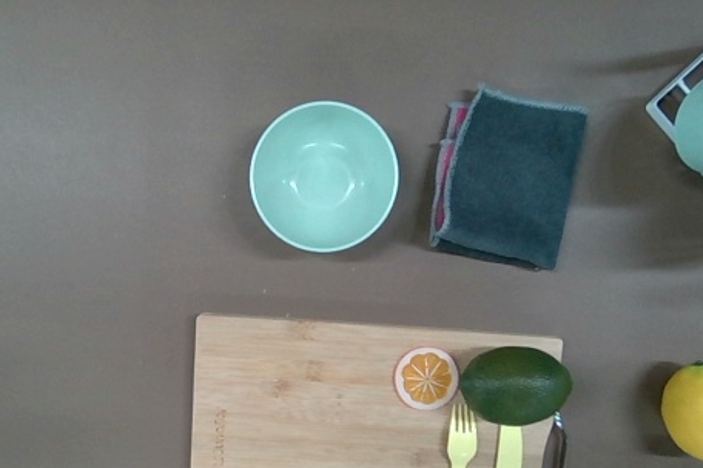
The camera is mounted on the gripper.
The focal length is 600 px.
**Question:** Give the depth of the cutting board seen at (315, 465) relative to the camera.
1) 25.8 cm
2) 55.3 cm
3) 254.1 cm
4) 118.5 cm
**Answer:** 2)

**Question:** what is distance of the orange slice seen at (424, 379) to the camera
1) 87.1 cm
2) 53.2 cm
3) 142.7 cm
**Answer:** 2)

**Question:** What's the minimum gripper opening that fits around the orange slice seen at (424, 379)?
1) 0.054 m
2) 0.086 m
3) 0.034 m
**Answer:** 1)

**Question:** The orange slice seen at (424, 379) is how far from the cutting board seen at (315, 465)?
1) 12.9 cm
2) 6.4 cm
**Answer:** 1)

